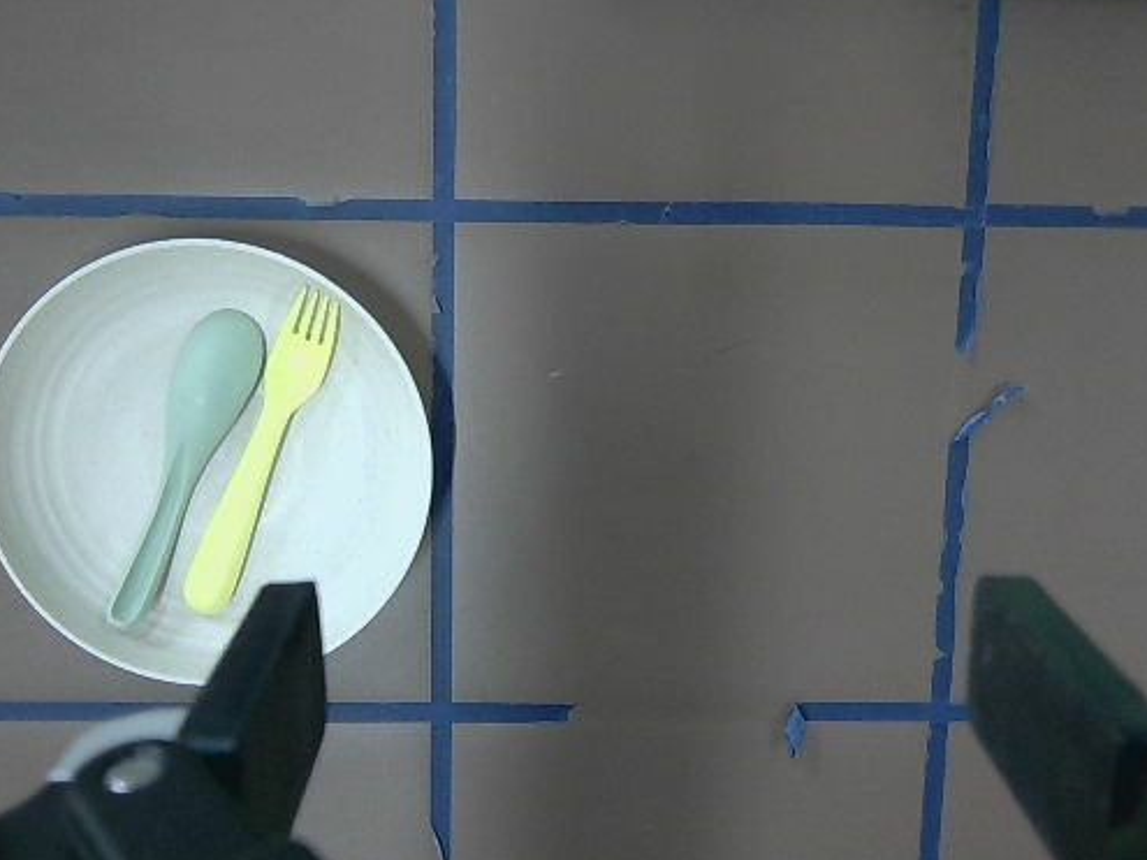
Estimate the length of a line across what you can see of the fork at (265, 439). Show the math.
True size ≈ 15.5 cm
Opposite edges: (194, 608), (326, 297)
Apparent size = sqrt((326 - 194)^2 + (608 - 297)^2) = 338 px
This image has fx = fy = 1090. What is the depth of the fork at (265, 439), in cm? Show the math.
Distance = focal length * true size / apparent size = 1090 * 15.5 / 338 = 50.0 cm
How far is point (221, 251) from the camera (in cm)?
47.7
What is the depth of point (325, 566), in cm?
50.1
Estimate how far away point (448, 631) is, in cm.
50.8
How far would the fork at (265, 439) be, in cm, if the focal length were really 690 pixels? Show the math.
Distance = focal length * true size / apparent size = 690 * 15.5 / 338 = 31.6 cm
